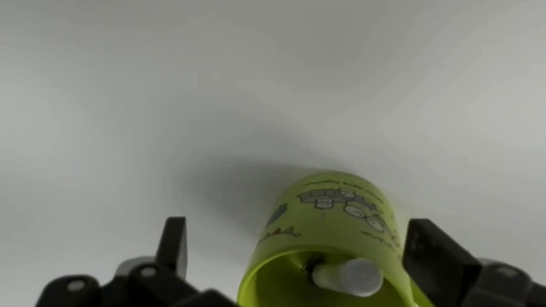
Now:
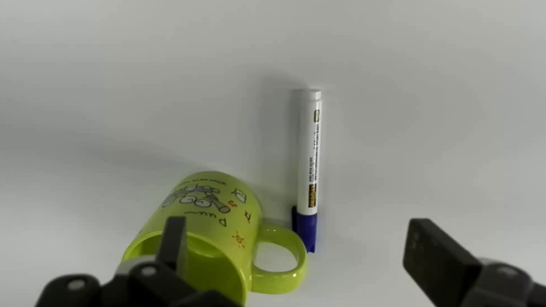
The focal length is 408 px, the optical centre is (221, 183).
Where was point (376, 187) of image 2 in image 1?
out of view
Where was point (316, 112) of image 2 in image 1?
hidden
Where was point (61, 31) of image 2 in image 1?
[108, 108]
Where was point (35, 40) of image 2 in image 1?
[79, 108]
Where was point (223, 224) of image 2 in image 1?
out of view
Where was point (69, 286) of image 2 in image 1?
on the gripper
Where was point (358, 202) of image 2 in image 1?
out of view
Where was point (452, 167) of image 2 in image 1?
out of view
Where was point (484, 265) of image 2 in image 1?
on the gripper
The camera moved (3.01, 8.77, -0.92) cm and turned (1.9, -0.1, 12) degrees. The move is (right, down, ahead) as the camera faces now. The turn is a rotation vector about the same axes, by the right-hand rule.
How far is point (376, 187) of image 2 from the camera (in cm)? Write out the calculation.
Same point in image 1: out of view, so can't triangulate
Depth ≈ 31.4 cm
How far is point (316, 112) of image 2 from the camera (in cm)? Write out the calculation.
Same point in image 1: hidden, so can't triangulate
Depth ≈ 29.8 cm
